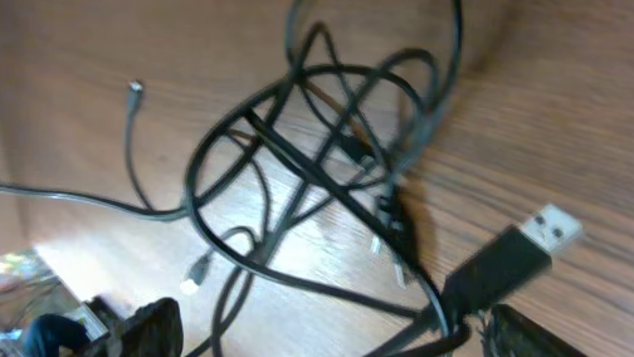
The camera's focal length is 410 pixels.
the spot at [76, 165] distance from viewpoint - 536 mm.
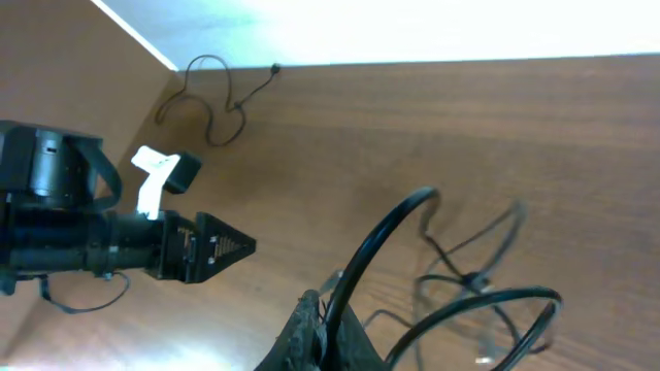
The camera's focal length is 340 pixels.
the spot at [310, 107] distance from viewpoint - 660 mm.
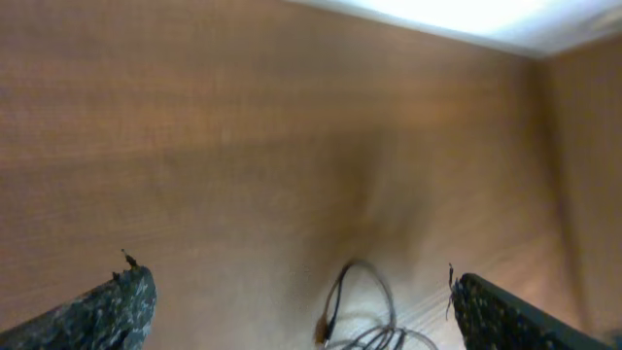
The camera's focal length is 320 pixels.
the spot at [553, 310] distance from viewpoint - 691 mm.
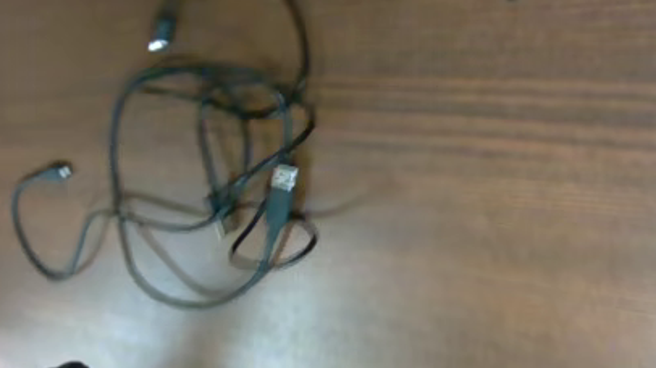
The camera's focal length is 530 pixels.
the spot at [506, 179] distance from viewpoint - 249 mm.
